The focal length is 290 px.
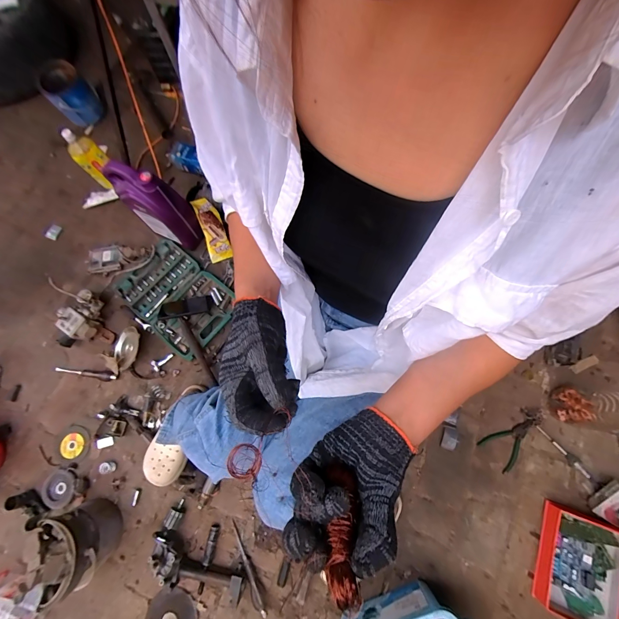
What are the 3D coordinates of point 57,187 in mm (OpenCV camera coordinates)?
(-976, -472, 1128)

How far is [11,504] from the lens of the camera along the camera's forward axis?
717 millimetres

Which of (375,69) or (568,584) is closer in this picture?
(375,69)

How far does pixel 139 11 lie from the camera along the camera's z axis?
147.5cm

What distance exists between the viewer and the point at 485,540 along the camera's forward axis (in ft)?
2.291

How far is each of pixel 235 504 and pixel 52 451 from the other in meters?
0.526

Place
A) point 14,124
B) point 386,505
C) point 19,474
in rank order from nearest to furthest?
1. point 386,505
2. point 19,474
3. point 14,124

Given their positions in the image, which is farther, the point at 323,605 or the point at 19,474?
the point at 19,474

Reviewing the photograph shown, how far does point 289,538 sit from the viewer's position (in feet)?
0.732

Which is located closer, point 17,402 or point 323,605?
point 323,605

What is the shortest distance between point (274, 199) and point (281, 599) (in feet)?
2.901

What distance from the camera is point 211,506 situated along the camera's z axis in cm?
75.2

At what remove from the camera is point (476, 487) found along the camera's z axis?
2.415 ft

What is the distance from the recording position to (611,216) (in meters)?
0.158

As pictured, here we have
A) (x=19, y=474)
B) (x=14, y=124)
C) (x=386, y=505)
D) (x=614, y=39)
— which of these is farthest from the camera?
(x=14, y=124)

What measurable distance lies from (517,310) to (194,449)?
44.2 centimetres

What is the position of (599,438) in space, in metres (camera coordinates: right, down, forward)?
(0.752, 0.333, 0.754)

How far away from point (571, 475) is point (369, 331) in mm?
728

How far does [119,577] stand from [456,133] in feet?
3.527

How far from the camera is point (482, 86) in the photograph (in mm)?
142

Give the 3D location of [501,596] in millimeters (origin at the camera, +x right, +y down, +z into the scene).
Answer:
(439, 657, 667)

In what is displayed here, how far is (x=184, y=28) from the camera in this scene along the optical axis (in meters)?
0.233

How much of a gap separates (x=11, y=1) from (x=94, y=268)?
1.306 metres
